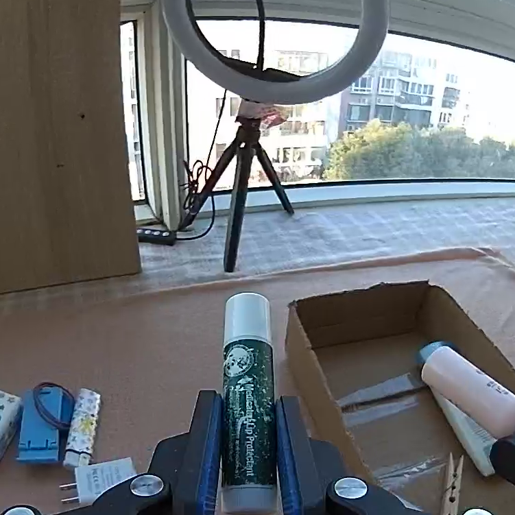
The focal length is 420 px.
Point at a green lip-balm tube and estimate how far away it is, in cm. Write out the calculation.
Position in the image: (247, 402)
Edge pixels: (224, 404), (274, 403)
Span in the image = √((274 - 224)² + (404 - 403)²) = 50 px
True span ≈ 1.4 cm
Distance = focal length × true span / span in the image = 420 × 1.4 / 50 = 11.8 cm
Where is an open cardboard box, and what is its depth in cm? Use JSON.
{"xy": [301, 344], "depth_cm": 34.9}
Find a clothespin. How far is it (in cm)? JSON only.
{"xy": [450, 485], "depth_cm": 28.9}
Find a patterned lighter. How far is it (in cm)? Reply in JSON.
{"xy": [83, 426], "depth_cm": 32.4}
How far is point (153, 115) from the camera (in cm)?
52.9
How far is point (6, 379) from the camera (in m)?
0.375
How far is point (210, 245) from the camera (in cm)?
58.6
